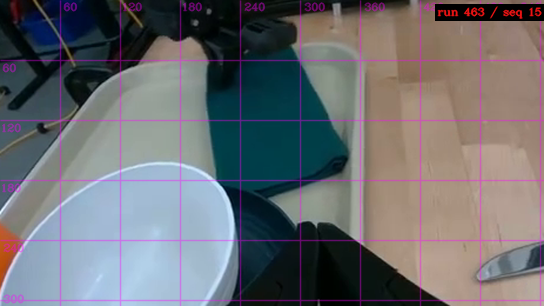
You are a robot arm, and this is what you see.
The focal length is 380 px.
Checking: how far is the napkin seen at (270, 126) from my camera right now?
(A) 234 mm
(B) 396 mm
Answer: (B) 396 mm
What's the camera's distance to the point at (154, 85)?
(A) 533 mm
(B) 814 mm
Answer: (A) 533 mm
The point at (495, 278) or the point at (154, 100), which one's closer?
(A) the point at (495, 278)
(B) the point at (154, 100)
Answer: (A) the point at (495, 278)
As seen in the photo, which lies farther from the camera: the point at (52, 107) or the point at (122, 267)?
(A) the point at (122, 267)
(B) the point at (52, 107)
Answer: (B) the point at (52, 107)
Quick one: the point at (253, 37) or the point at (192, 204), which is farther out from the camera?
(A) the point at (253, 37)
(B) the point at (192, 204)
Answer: (A) the point at (253, 37)
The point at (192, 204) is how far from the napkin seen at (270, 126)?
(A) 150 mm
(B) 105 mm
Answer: (A) 150 mm
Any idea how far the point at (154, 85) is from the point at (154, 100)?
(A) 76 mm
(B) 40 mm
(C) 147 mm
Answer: (B) 40 mm
